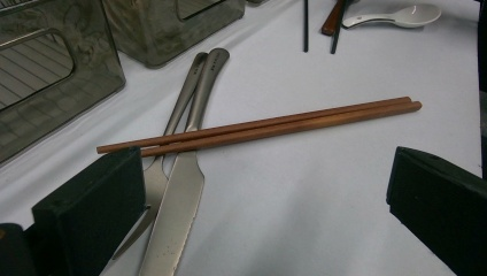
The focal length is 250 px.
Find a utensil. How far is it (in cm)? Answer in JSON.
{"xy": [416, 15], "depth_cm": 31.8}
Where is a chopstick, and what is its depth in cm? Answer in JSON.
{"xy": [182, 137], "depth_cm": 16.4}
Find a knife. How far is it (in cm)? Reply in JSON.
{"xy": [178, 208], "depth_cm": 14.2}
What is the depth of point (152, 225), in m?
0.133
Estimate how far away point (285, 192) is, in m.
0.157
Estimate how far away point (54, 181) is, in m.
0.146
